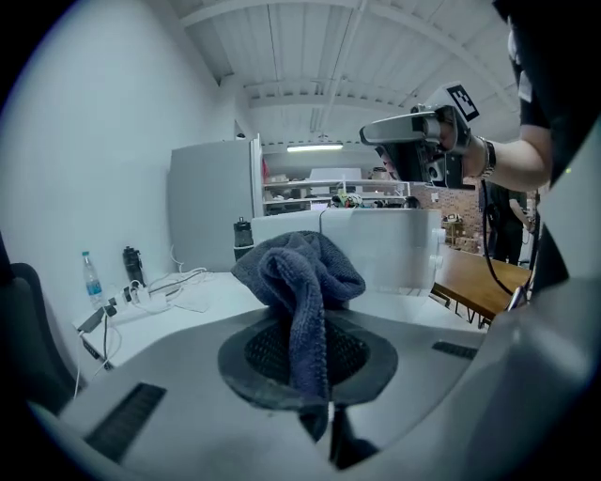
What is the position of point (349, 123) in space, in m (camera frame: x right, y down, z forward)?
(0.993, -2.323, 2.411)

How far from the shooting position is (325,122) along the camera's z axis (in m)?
2.202

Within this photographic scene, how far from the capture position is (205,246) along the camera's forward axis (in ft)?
2.311

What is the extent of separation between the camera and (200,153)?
64.1cm

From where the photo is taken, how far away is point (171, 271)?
68.3cm

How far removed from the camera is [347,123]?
2.421 metres

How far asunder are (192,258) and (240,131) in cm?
156.0

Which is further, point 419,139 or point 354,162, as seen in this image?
point 354,162

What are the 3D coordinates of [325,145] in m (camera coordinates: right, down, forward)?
(0.491, -1.887, 2.653)

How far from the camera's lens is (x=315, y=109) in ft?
6.556

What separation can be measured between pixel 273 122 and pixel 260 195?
2582 mm

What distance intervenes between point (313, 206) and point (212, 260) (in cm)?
259.2

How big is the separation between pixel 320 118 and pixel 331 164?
139.9 centimetres

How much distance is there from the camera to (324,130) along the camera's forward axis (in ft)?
8.550

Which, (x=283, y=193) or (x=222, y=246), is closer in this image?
(x=222, y=246)

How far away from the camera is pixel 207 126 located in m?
1.047

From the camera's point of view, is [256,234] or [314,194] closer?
[256,234]
